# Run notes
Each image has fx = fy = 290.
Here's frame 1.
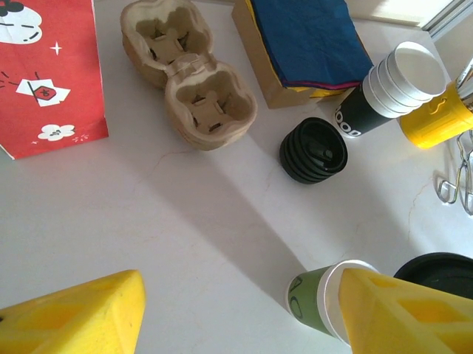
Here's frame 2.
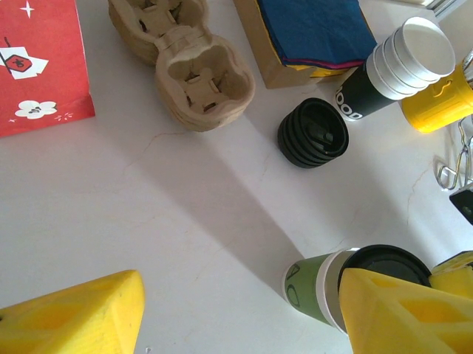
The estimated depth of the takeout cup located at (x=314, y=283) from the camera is 29.5 cm.
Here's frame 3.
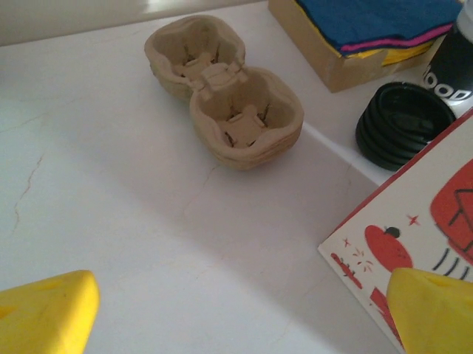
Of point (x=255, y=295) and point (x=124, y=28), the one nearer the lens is point (x=255, y=295).
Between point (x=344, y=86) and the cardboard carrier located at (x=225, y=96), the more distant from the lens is point (x=344, y=86).
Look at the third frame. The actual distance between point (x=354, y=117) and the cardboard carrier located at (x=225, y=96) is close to 17.5 cm.
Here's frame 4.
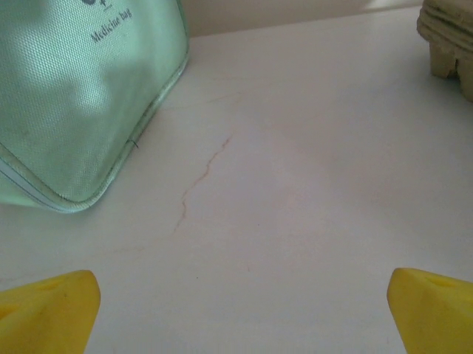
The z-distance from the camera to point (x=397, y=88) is 25.2 cm.
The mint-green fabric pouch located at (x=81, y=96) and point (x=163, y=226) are 10.3 cm apart.
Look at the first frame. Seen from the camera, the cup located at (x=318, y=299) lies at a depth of 30.1 cm.
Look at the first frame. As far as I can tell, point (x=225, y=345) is 34.7 cm from the camera.
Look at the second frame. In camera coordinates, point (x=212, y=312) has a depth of 34.0 cm.
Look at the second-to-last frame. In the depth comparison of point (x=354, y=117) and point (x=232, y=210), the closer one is point (x=232, y=210).
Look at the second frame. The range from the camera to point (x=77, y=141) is 34.3 cm.
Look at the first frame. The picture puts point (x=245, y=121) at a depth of 37.0 cm.
